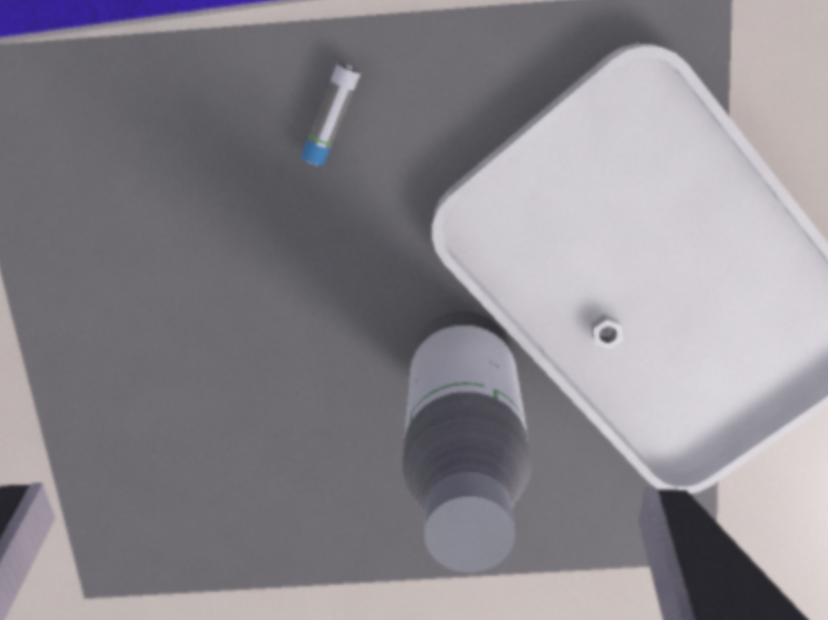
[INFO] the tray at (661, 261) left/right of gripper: right
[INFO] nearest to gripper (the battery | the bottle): bottle
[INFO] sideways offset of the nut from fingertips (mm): 97 to the right
